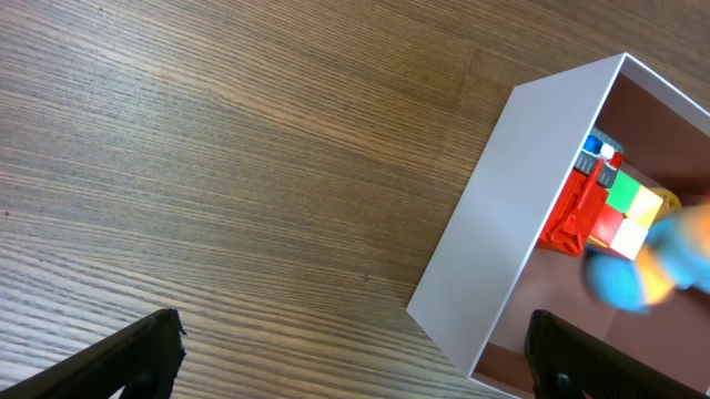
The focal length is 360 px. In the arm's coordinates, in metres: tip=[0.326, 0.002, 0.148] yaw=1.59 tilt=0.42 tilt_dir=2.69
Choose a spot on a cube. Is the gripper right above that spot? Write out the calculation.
Cube: at (625, 188)
Spot straight below the gripper: (308, 229)
Offset right in the image ≈ 0.208 m
Offset up in the image ≈ 0.031 m
Image right, in the arm's axes = (cos(yaw), sin(yaw)) = (cos(1.59), sin(1.59)) = (-0.019, 1.000)
Image up, in the arm's axes = (-sin(yaw), cos(yaw)) = (-1.000, -0.019)
Move = offset right · image right + offset up · image up = 0.208 · (-0.019, 1.000) + 0.031 · (-1.000, -0.019) = (-0.035, 0.207) m
Goal = tip + move = (0.326, 0.002) + (-0.035, 0.207) = (0.291, 0.209) m
Length of the move = √((-0.035)² + 0.207²) = 0.210 m
Lined up (within 0.02 m)? 0.210 ≥ 0.02, so no
